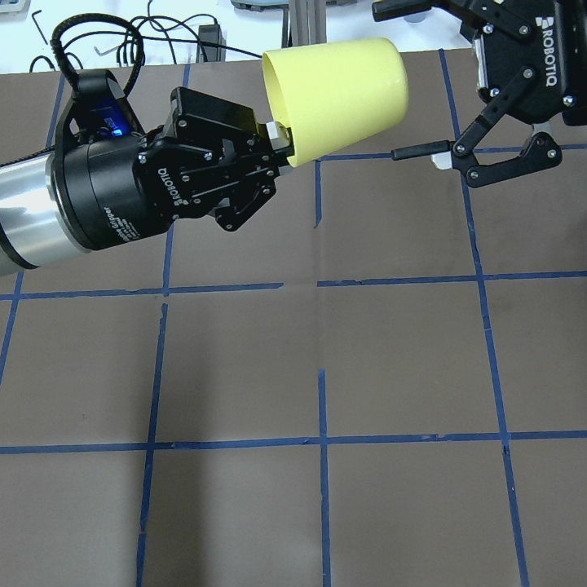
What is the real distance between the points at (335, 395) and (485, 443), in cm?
21.2
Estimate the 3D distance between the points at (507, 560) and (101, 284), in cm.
70.2
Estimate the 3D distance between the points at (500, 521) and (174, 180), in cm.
60.3
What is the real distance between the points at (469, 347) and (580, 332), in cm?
16.4
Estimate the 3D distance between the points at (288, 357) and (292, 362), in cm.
1.0
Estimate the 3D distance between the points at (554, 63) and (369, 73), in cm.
11.2
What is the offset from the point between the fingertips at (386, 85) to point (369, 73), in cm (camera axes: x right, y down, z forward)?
-1.3, 0.1, -2.2
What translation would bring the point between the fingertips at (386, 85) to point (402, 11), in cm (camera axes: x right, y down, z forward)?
0.9, -4.4, -1.2
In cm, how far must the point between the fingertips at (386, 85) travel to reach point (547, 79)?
10.0
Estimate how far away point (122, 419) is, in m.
0.81
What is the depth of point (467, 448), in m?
0.77
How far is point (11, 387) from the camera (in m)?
0.84
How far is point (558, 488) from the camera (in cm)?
74.3
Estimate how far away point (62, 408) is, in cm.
82.7
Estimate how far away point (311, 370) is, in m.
0.83
